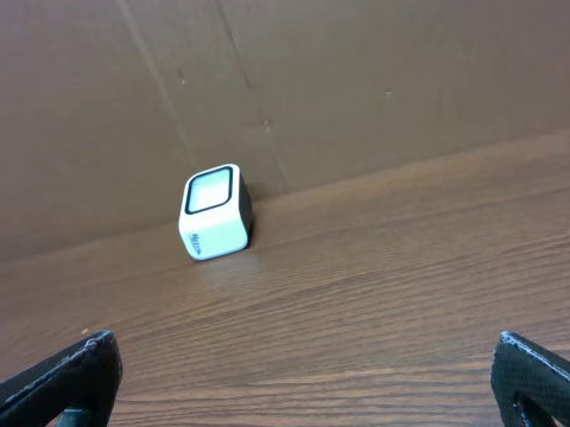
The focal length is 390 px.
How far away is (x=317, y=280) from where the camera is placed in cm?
42.0

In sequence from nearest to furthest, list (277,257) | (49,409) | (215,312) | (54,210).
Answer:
(49,409) → (215,312) → (277,257) → (54,210)

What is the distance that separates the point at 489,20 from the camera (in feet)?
1.599

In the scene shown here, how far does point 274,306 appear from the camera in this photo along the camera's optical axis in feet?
1.335

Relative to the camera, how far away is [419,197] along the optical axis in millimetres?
497

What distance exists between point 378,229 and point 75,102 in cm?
54.2

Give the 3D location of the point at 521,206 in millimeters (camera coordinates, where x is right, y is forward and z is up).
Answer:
(259, 405, 7)

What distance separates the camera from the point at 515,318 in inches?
11.36

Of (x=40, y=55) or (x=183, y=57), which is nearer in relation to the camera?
(x=183, y=57)

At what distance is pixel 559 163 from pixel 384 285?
28.5cm

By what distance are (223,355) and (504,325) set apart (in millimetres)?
246

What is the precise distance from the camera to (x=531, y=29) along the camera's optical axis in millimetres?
483

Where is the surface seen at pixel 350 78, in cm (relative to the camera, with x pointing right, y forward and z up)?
(9.7, 55.6, 19.7)

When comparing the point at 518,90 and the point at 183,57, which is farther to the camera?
the point at 183,57

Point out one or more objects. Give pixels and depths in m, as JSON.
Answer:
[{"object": "brown cardboard wall", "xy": [403, 83], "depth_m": 0.545}]

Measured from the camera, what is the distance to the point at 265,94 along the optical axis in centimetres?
59.0

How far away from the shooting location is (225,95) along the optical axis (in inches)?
23.74

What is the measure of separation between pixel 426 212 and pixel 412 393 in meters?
0.246
